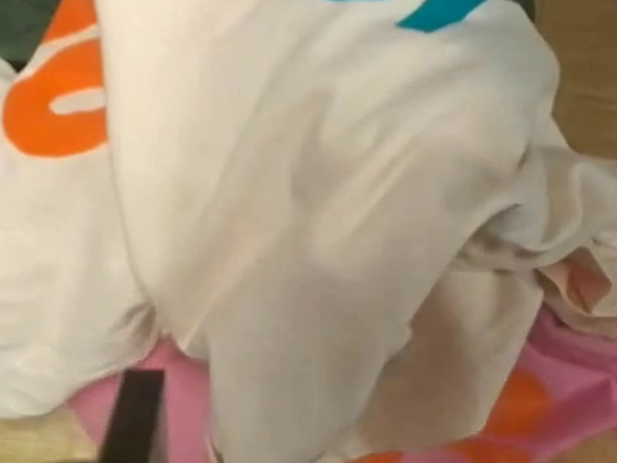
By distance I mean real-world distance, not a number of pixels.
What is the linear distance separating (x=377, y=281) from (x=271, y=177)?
4.3 cm

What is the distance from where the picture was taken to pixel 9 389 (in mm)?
335

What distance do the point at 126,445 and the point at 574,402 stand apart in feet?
0.932

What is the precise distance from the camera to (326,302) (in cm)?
26.1

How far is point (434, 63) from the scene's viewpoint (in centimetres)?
26.6

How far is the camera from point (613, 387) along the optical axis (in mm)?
371

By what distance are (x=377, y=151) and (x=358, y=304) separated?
0.139ft

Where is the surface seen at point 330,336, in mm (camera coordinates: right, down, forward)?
(6, 29, 261)

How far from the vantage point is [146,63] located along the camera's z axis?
0.928ft

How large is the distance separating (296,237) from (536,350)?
0.155 m

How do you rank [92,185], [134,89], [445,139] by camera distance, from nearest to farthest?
[445,139] → [134,89] → [92,185]

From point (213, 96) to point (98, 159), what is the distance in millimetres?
49

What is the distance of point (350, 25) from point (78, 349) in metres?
0.144

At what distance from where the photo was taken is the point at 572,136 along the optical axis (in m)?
0.393

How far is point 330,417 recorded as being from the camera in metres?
0.263

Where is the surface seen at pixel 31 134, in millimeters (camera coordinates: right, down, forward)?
(-92, -32, 308)

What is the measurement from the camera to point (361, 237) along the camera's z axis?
0.850 ft

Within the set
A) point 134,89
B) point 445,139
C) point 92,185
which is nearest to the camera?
point 445,139

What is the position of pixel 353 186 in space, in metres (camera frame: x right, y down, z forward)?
(0.012, -0.012, 0.262)

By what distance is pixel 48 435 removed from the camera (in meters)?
0.379

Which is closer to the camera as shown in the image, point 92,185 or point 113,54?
point 113,54

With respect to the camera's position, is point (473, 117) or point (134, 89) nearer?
point (473, 117)

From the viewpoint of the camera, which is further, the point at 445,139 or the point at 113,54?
the point at 113,54
